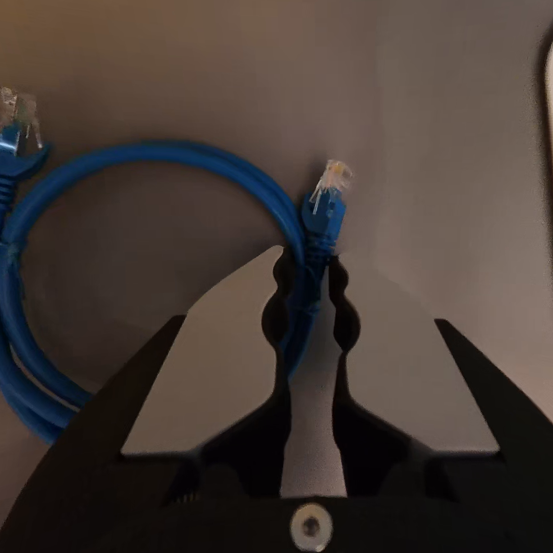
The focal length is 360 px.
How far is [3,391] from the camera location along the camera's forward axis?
134 millimetres

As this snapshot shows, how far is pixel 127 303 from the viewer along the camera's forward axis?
0.491 ft

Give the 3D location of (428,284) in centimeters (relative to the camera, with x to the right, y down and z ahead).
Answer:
(6.7, 0.4, 15.1)

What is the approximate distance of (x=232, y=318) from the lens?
0.10 meters

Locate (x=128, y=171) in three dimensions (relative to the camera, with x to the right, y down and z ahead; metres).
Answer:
(-0.055, -0.040, 0.145)

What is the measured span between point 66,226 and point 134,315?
0.136 ft

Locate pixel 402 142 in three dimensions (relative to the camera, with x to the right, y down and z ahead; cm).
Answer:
(5.3, -5.6, 14.6)

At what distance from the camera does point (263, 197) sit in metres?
0.13

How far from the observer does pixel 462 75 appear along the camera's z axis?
144 millimetres

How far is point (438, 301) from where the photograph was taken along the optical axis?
151 millimetres

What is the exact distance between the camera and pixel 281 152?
0.478 feet

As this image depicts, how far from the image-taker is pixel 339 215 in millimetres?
134

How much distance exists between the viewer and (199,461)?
0.07 metres

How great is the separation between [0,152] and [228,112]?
0.248 ft

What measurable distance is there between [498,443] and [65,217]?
0.508 feet

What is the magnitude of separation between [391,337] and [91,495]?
6.5 centimetres

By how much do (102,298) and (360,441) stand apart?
11.7 cm

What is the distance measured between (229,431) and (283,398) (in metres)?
0.01
